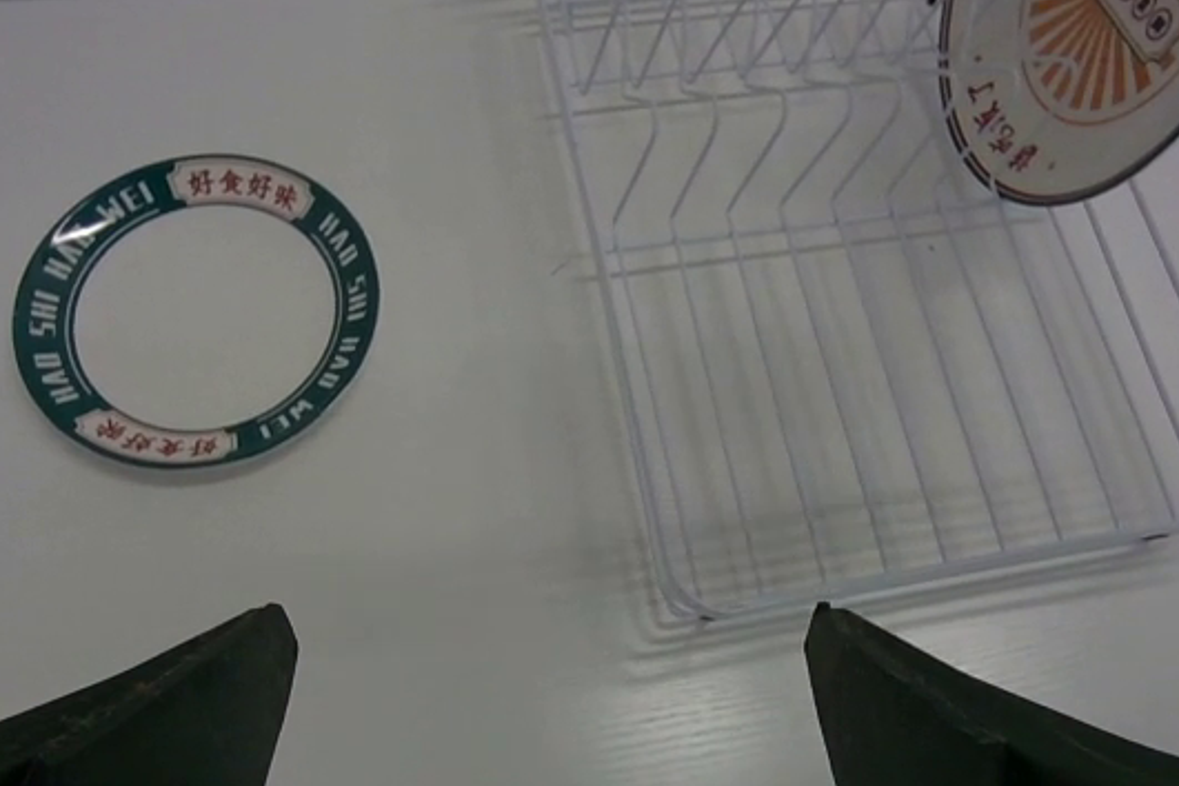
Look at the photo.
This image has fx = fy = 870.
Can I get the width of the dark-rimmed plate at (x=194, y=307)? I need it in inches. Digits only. 7.0
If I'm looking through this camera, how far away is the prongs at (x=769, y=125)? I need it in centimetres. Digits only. 50.3
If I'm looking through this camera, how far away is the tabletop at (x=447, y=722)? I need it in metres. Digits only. 0.390
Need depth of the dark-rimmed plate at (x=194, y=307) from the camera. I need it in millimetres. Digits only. 445
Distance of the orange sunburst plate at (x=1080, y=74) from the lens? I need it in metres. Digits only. 0.413
